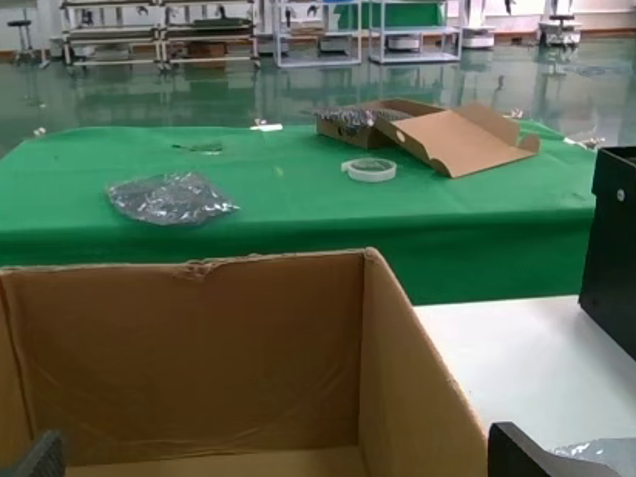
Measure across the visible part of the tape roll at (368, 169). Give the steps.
True span ≈ 9.8 cm
Edges: (341, 169), (395, 169)
Span in pixels = 395 − 341 = 54 px
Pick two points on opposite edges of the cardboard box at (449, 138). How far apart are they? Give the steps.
True span ≈ 44.4 cm
Edges: (318, 131), (540, 144)
Span in pixels = √((540 − 318)² + (144 − 131)²) = 222 px
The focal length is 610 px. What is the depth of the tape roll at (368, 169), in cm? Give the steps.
Depth = focal length × true span / span in pixels = 610 × 9.8 / 54 = 110.7 cm
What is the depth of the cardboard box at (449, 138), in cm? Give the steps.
Depth = focal length × true span / span in pixels = 610 × 44.4 / 222 = 122.0 cm
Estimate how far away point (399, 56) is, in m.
6.415
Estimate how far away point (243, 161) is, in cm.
116.0
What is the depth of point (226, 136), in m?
1.332
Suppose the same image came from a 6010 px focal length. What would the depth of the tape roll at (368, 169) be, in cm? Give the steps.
Depth = focal length × true span / span in pixels = 6010 × 9.8 / 54 = 1090.7 cm
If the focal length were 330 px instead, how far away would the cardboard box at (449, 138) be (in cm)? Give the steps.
Depth = focal length × true span / span in pixels = 330 × 44.4 / 222 = 66.0 cm
